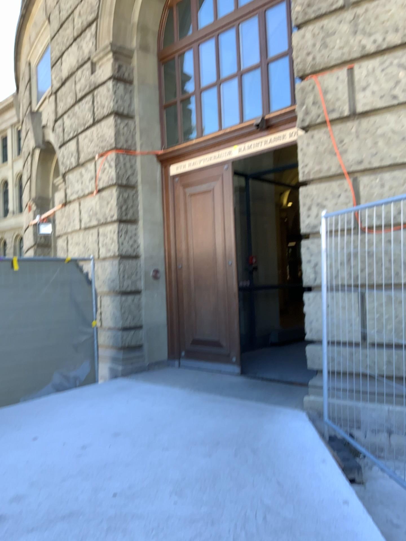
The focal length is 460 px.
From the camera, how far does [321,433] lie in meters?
3.94

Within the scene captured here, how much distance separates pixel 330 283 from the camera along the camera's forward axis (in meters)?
4.02

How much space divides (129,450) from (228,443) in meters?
0.80

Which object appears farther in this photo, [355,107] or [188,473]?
[355,107]

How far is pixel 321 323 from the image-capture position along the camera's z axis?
160 inches

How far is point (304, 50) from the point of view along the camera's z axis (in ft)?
14.2

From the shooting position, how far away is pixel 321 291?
13.2 ft

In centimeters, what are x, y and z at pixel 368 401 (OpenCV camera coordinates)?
(141, 114, 391)

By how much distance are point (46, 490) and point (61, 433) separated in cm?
108

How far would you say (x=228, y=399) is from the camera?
15.8 feet

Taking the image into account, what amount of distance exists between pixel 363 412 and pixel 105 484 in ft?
7.21

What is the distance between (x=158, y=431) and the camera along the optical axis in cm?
405

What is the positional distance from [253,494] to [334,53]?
3738mm

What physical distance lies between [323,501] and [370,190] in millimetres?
2528

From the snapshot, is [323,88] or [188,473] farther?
[323,88]

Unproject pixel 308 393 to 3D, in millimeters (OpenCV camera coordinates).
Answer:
(1027, 1216, 4465)

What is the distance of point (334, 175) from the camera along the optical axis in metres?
4.17

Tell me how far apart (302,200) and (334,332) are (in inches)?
50.2

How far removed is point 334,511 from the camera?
103 inches

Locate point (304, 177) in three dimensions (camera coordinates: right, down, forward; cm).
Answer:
(96, -87, 435)
